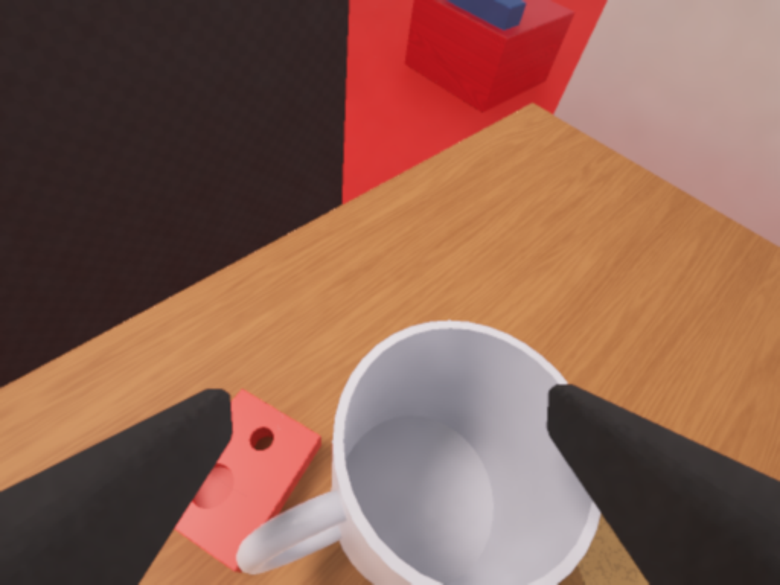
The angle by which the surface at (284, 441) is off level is 0 degrees.
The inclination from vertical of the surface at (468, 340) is 0 degrees.
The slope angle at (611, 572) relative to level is 0 degrees.
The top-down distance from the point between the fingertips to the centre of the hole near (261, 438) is 0.06 meters.
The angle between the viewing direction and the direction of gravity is 36 degrees.
